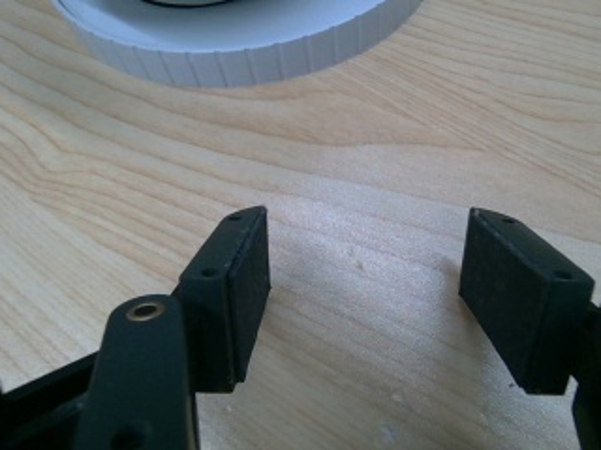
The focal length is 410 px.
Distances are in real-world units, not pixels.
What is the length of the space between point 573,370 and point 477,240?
0.030 metres

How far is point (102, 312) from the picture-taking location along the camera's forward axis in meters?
0.115

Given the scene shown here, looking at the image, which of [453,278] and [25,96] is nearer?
[453,278]

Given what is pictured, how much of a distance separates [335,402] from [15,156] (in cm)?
13.3

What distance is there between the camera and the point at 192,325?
0.072m

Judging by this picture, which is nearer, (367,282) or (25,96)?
(367,282)

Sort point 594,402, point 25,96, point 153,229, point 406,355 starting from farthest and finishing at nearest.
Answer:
1. point 25,96
2. point 153,229
3. point 406,355
4. point 594,402

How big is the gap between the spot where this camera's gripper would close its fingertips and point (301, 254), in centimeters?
1.8

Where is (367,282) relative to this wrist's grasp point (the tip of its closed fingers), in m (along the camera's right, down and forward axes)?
(0.000, 0.009, -0.002)

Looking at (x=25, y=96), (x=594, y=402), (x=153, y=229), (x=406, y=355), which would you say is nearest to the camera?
(x=594, y=402)

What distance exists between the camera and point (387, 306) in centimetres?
10.5

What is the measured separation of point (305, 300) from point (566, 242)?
2.91 inches

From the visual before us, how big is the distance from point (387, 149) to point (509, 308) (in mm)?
69

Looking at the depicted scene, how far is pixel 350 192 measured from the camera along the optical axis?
0.404ft

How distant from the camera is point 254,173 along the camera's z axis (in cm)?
13.1

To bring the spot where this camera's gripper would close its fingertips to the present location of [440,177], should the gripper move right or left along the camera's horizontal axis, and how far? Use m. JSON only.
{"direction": "right", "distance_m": 0.025}

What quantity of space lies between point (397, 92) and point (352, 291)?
0.243 feet

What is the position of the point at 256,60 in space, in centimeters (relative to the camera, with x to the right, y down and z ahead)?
(-1.5, -5.6, 14.1)

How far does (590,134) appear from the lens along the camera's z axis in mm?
123

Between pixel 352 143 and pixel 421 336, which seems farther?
pixel 352 143

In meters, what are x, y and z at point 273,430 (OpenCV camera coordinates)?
(-0.006, 0.048, 0.095)

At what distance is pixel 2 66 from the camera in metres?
0.170

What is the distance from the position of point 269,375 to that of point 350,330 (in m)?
0.023

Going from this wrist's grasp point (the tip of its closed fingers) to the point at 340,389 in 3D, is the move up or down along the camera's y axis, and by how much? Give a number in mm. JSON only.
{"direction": "down", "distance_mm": 33}

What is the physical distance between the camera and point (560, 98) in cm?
13.1

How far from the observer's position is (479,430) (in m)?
0.089

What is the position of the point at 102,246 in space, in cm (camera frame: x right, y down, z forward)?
(-5.8, 0.6, 12.5)
